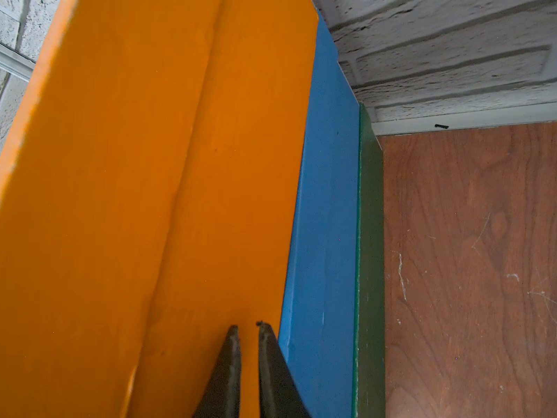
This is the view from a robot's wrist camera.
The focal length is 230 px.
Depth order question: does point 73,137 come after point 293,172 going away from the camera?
no
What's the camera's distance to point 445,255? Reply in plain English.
Close to 11.6 inches.
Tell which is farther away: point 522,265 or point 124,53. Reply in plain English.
It would be point 522,265.
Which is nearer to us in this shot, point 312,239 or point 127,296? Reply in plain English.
Point 127,296 is in front.
